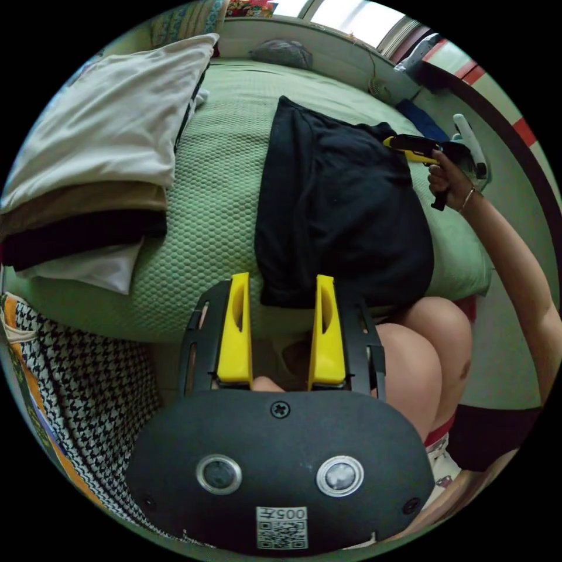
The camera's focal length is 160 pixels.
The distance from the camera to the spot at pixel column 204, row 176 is 5.1 inches.
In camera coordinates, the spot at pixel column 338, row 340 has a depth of 3.1 inches.
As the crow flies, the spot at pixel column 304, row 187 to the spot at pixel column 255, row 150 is 2.6 inches.
